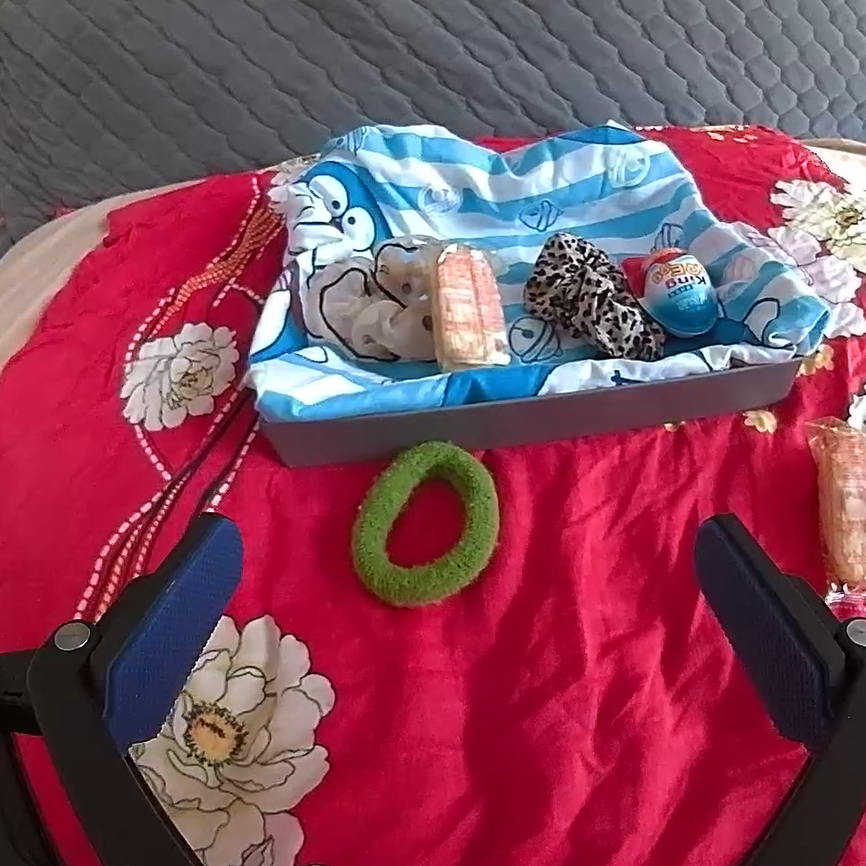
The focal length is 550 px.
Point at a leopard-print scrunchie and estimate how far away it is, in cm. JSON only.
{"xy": [587, 295], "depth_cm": 30.1}
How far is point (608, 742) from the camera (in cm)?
17.3
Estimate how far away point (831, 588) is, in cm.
19.4
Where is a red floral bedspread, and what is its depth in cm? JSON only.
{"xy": [570, 681], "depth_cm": 19.4}
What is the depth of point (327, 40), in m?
0.54
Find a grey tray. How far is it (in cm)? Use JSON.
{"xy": [534, 422], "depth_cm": 27.7}
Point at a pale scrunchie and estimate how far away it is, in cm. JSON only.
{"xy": [375, 306], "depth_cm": 30.8}
